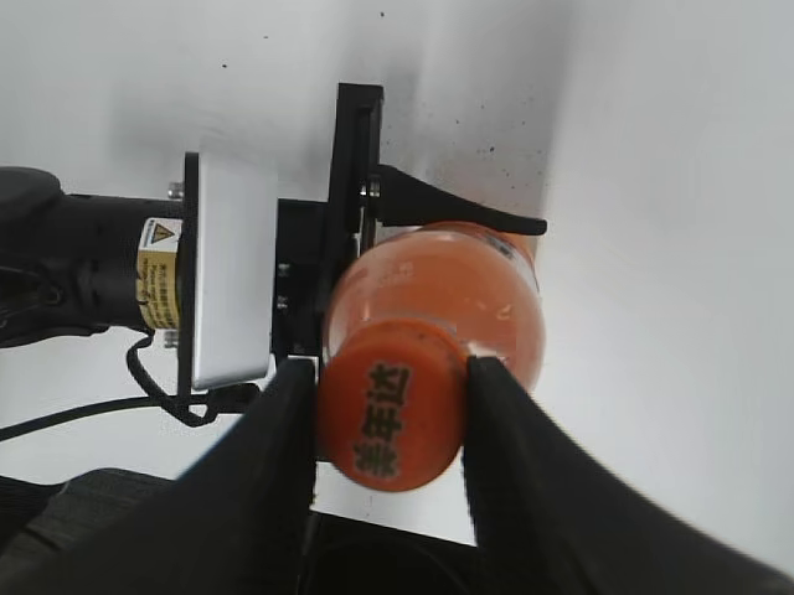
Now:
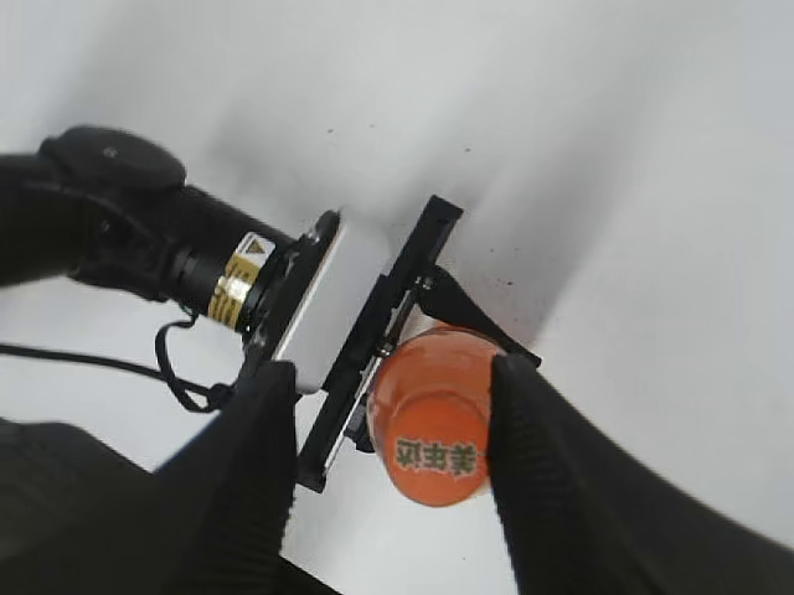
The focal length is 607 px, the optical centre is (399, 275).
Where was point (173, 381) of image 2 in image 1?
[168, 404]
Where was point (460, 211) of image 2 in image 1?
[380, 89]
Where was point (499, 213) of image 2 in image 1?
[446, 75]
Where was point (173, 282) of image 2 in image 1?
[91, 307]
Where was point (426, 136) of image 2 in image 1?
[331, 23]
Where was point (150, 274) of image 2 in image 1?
[65, 309]
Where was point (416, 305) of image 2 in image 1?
[376, 221]
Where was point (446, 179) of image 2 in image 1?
[372, 61]
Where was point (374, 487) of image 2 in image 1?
hidden
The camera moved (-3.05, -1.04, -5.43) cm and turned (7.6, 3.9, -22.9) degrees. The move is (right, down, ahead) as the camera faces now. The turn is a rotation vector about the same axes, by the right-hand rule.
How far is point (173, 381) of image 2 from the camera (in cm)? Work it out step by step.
Same point in image 1: (168, 404)
Lens distortion: small
With the camera's turn undone = (168, 404) rotated by (-7.6, -3.9, 22.9) degrees = (62, 378)
Disparity in x = 62 − 173 = -111 px
Pixels from centre = 62 − 399 = -337 px
Depth = (focal length × move right − pixels from centre × move ahead) / disparity = (607 × (-3.05) − (-337) × (-5.43)) / (-111) = (-1851.35 − 1829.91) / (-111) = -3681.26 / (-111) = 33.2 cm
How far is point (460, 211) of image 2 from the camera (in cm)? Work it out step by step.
Same point in image 1: (380, 89)
Lens distortion: small
With the camera's turn undone = (380, 89) rotated by (-7.6, -3.9, 22.9) degrees = (397, 171)
Disparity in x = 397 − 460 = -63 px
Pixels from centre = 397 − 399 = -2 px
Depth = (focal length × move right − pixels from centre × move ahead) / disparity = (607 × (-3.05) − (-2) × (-5.43)) / (-63) = (-1851.35 − 10.86) / (-63) = -1862.21 / (-63) = 29.6 cm
